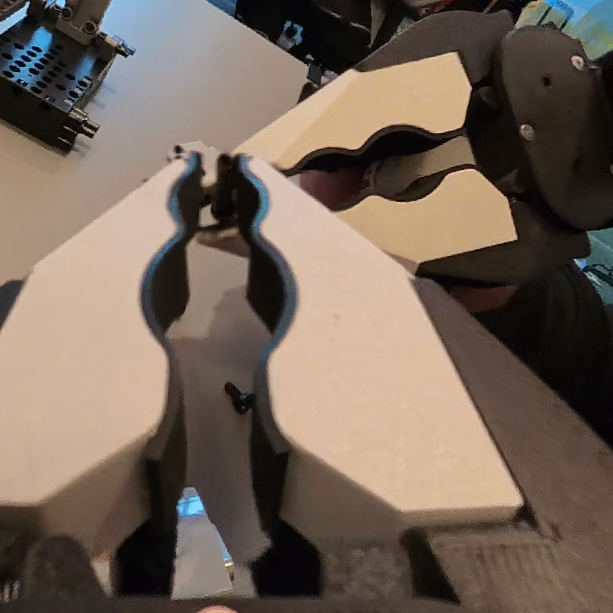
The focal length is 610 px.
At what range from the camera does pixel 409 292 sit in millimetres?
96

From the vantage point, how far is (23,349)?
79mm

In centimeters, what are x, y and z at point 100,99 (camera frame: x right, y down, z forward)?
(-13.5, -13.7, 37.1)

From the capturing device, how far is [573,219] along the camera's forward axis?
210 mm

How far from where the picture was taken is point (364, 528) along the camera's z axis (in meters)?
0.069

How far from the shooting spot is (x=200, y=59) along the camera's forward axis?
0.506m

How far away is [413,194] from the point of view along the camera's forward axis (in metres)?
0.183

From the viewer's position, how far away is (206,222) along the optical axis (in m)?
0.149

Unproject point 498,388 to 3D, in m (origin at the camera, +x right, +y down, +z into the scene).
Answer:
(0.023, 0.009, 0.083)

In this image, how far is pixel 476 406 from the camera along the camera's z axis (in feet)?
0.263

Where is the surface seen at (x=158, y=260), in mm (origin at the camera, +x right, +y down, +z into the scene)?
(-24, -8, 96)

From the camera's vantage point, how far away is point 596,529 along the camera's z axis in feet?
0.229
